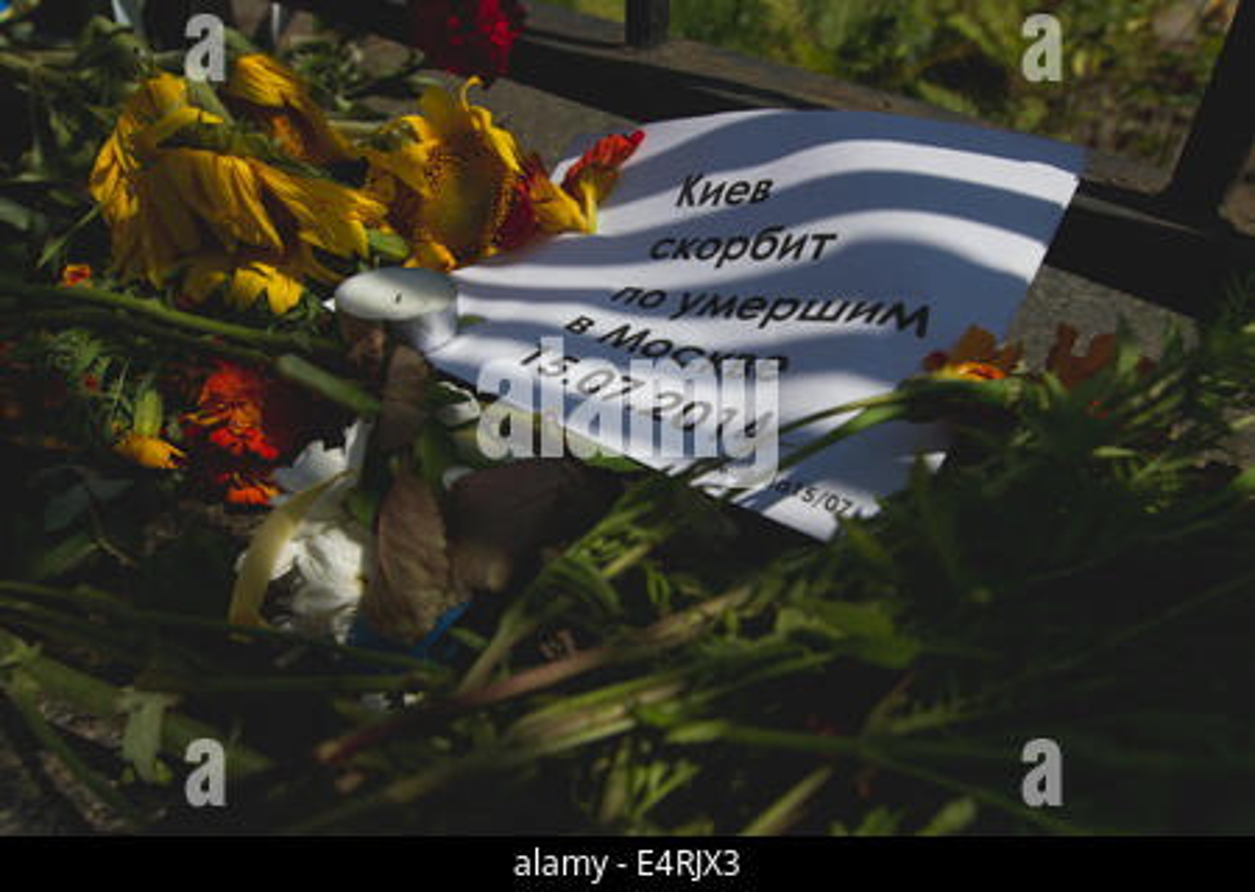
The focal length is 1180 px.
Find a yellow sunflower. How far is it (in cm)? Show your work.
Location: (221, 213)
Edges: (101, 177), (363, 255)
Apparent size = √((363 − 101)² + (255 − 177)²) = 273 px
Real size ≈ 9.8 cm
Depth = focal length × real size / apparent size = 1180 × 9.8 / 273 = 42.4 cm
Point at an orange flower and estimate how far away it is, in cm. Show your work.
Location: (244, 430)
Edges: (238, 503), (249, 366)
Apparent size = √((249 − 238)² + (503 − 366)²) = 137 px
Real size ≈ 4.6 cm
Depth = focal length × real size / apparent size = 1180 × 4.6 / 137 = 39.6 cm
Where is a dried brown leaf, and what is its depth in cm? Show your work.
Location: (411, 564)
Edges: (408, 469), (408, 642)
Apparent size = 642 − 469 = 173 px
Real size ≈ 4.6 cm
Depth = focal length × real size / apparent size = 1180 × 4.6 / 173 = 31.4 cm
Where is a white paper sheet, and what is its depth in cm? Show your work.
Location: (852, 257)
Edges: (433, 358), (1058, 218)
Apparent size = √((1058 − 433)² + (358 − 218)²) = 640 px
Real size ≈ 22.5 cm
Depth = focal length × real size / apparent size = 1180 × 22.5 / 640 = 41.5 cm
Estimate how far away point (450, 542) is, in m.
0.32
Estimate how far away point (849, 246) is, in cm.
40.6
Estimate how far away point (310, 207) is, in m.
0.43
